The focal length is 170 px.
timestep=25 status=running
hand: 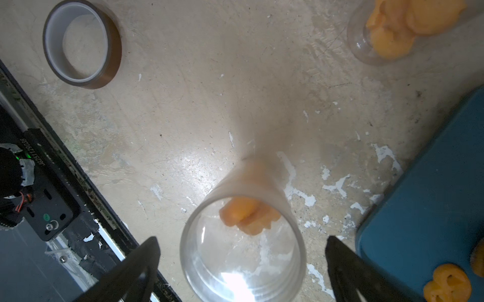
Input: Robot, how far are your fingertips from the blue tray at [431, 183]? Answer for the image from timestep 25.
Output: 217 millimeters.
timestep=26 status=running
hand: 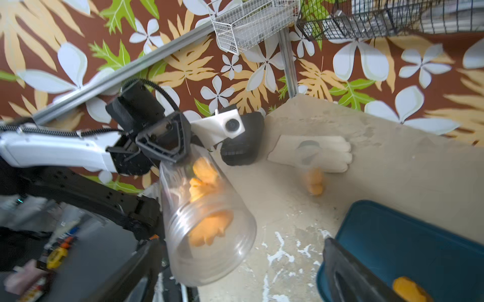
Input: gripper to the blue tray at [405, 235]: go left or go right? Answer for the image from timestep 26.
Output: Right.
